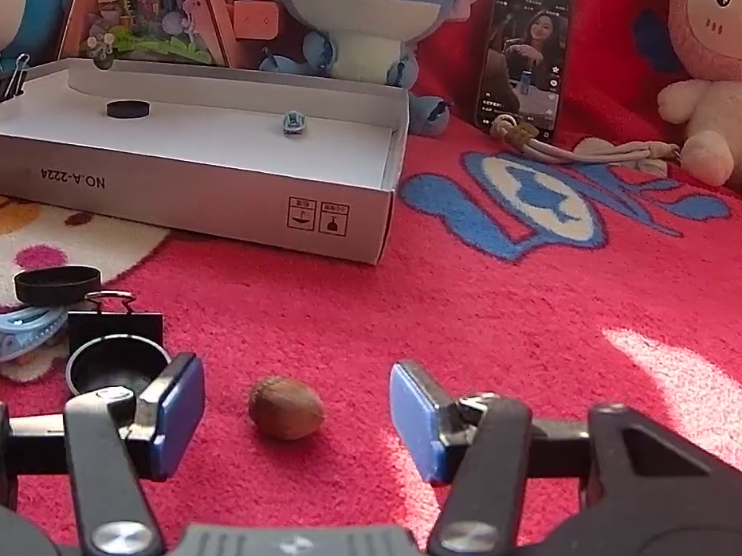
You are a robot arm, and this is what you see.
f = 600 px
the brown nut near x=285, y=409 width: 2.2 centimeters
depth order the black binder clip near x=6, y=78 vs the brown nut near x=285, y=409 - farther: The black binder clip
